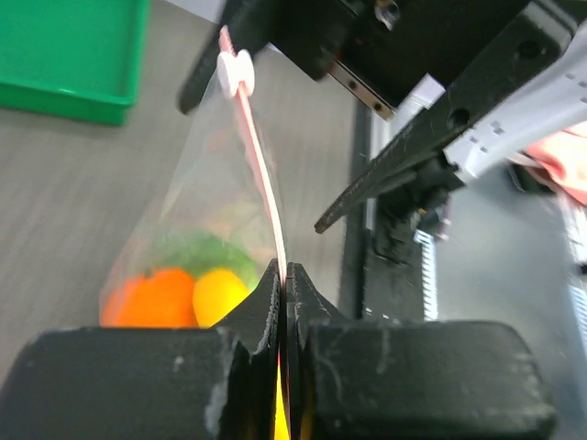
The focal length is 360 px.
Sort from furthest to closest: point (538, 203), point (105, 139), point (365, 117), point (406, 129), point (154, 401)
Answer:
point (538, 203)
point (365, 117)
point (105, 139)
point (406, 129)
point (154, 401)

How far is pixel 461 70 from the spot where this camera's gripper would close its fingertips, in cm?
12.3

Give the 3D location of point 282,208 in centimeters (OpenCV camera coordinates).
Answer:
(-1.7, -2.0, 52.7)

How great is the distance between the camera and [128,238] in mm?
425

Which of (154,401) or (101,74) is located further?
(101,74)

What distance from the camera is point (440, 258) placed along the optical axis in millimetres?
609

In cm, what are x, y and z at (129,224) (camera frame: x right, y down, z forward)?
(-19.9, 0.3, 43.4)

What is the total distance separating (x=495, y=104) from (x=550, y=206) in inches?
32.75

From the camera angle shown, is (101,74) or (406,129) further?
(101,74)

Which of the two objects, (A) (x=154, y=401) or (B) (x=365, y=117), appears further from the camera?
(B) (x=365, y=117)

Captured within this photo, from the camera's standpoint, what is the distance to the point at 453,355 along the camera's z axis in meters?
0.032

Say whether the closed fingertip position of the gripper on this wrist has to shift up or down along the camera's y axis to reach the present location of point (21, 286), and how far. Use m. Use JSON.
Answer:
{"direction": "down", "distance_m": 0.048}

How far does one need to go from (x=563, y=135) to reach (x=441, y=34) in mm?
906

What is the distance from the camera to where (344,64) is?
0.209m

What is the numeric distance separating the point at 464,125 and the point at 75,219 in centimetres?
41.8

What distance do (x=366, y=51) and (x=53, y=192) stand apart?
39.2 centimetres

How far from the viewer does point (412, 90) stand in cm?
19.9

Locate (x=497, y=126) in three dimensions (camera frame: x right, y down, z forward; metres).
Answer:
(0.249, -0.118, 0.437)

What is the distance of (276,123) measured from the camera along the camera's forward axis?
0.597m

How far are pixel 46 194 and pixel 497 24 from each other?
458mm

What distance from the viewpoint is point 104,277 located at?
39.8cm

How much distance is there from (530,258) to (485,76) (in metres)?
0.691

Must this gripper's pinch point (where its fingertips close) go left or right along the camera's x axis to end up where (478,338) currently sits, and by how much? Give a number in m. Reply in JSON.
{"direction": "right", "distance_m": 0.020}

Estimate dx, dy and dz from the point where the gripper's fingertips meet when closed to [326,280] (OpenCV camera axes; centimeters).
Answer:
(4.9, 6.3, 35.8)

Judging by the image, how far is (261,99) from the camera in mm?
608

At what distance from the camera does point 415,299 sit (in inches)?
21.48

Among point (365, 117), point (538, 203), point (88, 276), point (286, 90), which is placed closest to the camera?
point (88, 276)
